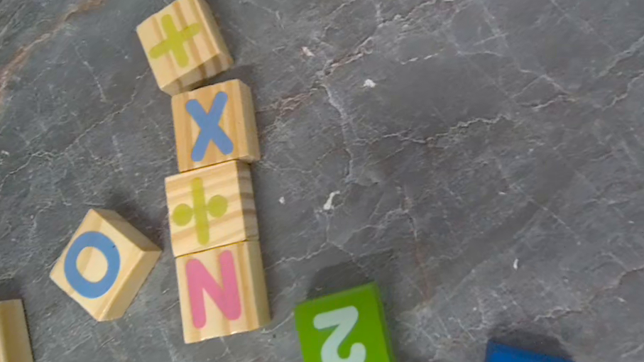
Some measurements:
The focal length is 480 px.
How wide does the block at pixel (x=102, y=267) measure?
3.3 cm
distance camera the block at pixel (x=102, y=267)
18.7 cm
